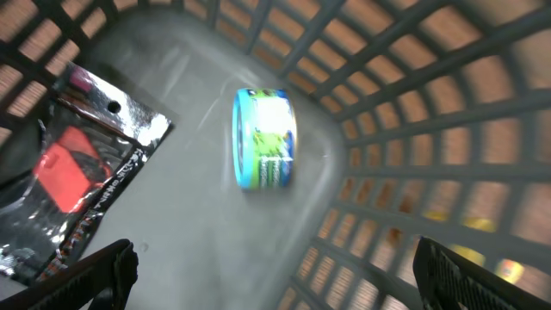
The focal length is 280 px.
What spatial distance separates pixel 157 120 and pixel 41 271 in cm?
13.2

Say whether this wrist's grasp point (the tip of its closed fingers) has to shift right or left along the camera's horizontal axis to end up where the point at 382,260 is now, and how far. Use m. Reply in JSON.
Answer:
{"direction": "right", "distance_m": 0.063}

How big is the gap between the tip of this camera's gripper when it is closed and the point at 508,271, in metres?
0.094

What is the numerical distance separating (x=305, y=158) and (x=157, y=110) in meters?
0.131

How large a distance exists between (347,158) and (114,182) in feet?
0.630

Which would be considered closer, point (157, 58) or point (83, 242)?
point (83, 242)

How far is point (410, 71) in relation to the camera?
16.5 cm

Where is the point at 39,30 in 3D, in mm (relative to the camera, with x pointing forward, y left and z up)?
(163, 139, 74)

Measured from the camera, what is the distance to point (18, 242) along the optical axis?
0.192m

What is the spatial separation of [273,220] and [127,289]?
15.8cm

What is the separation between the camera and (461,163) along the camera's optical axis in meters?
0.147

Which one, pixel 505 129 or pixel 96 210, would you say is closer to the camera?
pixel 505 129

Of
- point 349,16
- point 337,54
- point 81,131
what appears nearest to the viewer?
point 349,16

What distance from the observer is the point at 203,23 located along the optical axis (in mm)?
228

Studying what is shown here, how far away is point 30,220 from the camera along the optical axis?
194 mm

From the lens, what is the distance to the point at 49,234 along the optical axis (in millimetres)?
196

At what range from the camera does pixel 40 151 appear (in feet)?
0.645

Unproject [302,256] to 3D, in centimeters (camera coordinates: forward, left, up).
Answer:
(23.5, -2.2, -8.5)

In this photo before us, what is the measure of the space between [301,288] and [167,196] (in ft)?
0.415

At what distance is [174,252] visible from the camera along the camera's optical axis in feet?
0.723

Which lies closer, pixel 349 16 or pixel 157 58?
pixel 349 16

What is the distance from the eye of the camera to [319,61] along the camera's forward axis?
0.200 metres

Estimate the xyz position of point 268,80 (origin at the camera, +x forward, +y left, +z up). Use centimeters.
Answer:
(24.6, 0.7, 6.6)

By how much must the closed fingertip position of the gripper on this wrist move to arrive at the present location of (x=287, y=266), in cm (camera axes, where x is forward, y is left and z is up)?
(14.3, -1.1, -6.1)

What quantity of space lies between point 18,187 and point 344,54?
240 millimetres

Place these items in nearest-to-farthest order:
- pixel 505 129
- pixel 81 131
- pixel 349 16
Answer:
pixel 505 129 < pixel 349 16 < pixel 81 131

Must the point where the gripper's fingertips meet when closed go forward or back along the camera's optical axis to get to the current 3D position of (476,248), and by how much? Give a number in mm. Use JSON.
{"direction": "forward", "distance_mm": 28}
